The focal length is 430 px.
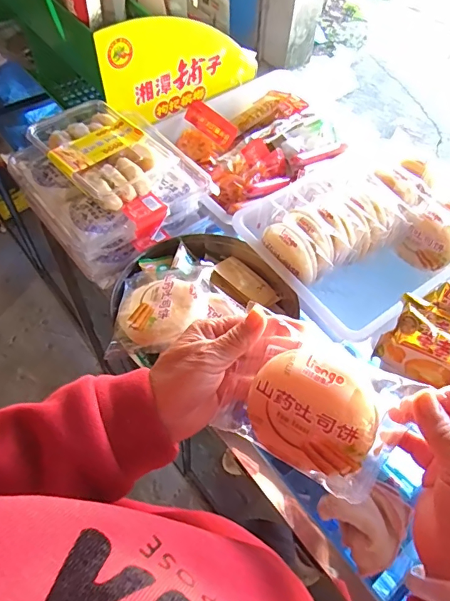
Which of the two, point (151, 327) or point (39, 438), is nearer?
point (39, 438)

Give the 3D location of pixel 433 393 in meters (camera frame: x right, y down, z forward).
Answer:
(0.135, 0.060, 0.279)

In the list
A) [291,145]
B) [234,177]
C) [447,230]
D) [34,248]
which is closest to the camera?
[447,230]

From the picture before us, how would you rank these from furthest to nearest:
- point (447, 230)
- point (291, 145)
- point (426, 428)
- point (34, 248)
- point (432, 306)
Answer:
point (34, 248), point (291, 145), point (447, 230), point (432, 306), point (426, 428)

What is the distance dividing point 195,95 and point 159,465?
0.65 metres

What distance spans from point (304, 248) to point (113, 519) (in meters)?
0.41

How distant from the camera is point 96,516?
20.8 cm

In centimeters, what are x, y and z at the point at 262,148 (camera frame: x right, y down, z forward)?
(5.8, -23.6, 67.0)

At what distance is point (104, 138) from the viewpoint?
1.824ft

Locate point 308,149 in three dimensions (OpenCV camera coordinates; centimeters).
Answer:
(14.1, -25.3, 72.5)

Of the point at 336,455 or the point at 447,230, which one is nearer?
the point at 336,455

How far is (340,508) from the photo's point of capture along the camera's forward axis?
17.31 inches

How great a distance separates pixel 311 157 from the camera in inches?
27.89

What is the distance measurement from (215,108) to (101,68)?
0.755ft

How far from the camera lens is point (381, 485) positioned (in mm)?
470

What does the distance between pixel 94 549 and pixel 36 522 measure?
0.096 feet

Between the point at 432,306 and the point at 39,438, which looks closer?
the point at 39,438

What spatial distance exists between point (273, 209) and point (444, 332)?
26.5 cm

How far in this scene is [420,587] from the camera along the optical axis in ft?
0.85

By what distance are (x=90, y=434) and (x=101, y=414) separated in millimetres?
14

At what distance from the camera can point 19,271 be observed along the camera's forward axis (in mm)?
1512

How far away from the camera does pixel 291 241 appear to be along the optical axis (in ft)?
1.80

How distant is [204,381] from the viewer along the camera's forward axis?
0.30 m
